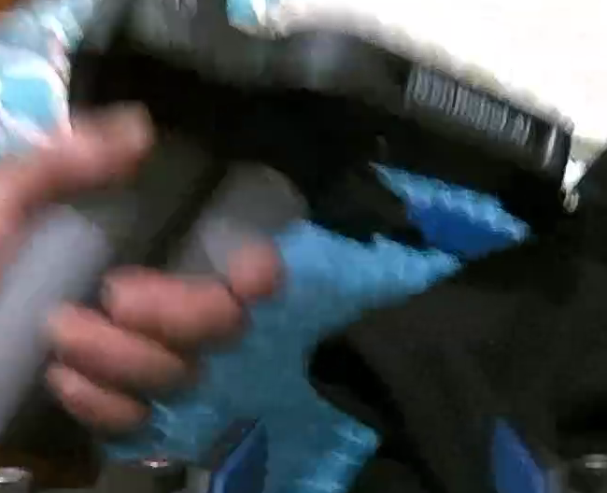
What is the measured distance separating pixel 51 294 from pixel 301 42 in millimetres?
98

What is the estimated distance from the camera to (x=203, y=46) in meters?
0.18

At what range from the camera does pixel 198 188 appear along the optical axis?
0.20 meters

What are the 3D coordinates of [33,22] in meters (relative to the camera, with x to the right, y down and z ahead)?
(-0.380, -0.309, 0.884)

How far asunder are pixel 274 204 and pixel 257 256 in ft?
0.06

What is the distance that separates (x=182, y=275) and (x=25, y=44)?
0.79m

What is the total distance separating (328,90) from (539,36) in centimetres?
37.0

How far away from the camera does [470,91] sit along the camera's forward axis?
0.19 metres

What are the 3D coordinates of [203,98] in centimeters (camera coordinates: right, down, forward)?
(-2.9, -4.3, 19.8)

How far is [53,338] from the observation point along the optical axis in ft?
0.61

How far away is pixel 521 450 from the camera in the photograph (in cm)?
10.2

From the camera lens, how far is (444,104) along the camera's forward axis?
18.4 centimetres

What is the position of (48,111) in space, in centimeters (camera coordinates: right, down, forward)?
(-31.2, -16.3, 79.7)

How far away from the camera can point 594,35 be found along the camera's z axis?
0.45 meters

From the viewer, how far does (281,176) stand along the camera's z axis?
0.720ft

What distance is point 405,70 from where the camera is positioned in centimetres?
18.2
